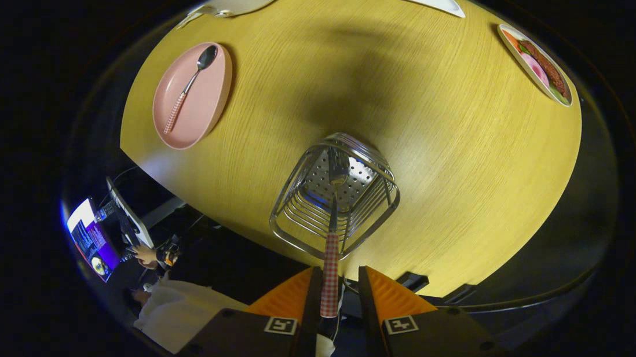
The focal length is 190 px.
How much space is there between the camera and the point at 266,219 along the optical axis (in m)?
0.28

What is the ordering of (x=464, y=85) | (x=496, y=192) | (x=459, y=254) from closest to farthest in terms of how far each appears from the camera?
(x=464, y=85), (x=496, y=192), (x=459, y=254)

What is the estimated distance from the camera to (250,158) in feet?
0.81

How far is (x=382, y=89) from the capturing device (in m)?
0.18

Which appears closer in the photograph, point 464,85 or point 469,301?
point 464,85

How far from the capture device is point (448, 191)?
19.2cm

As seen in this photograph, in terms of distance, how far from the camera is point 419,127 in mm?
180

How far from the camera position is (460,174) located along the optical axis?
0.18 metres

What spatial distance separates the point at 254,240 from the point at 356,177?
224mm

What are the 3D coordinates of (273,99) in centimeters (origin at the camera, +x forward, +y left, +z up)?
(21.2, 5.7, 11.3)

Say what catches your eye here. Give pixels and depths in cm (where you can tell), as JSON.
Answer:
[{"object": "wire cutlery holder", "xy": [333, 191]}, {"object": "fork", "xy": [330, 271]}, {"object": "pink plate", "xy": [207, 117], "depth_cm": 23.5}, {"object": "spoon", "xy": [189, 88]}, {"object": "round yellow table", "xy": [464, 154], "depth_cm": 17.2}]

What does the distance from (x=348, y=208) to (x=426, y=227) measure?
0.366ft

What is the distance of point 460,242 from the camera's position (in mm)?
209

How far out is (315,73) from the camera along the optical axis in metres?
0.19

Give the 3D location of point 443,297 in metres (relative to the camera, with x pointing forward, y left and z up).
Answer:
(0.262, -0.263, -0.290)

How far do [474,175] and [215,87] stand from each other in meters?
0.38

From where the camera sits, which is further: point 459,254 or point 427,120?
point 459,254

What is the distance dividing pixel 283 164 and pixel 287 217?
91 millimetres
